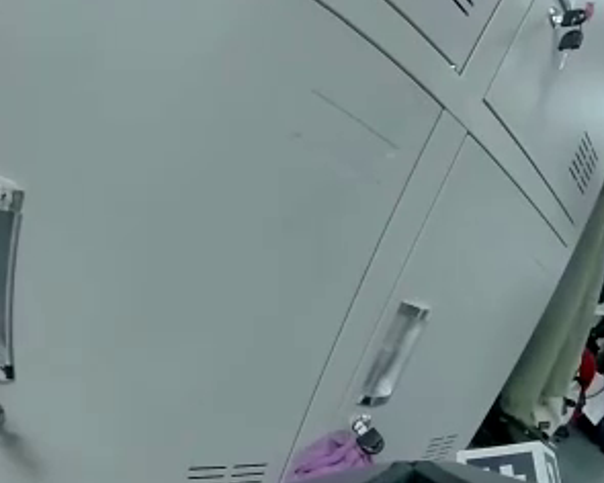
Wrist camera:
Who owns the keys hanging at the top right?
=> Can't tell from the photo.
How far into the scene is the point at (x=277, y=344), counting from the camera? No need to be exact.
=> about 21 centimetres
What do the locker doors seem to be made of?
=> They seem to be made of painted metal.
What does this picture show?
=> It shows a tilted close view of pale grey lockers with handles, vent slots and keys in locks, with a purple cloth at the bottom and a greenish curtain-like fabric at the right.
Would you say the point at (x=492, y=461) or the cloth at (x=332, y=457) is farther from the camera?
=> the cloth at (x=332, y=457)
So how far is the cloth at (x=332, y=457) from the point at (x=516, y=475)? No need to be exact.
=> about 16 centimetres
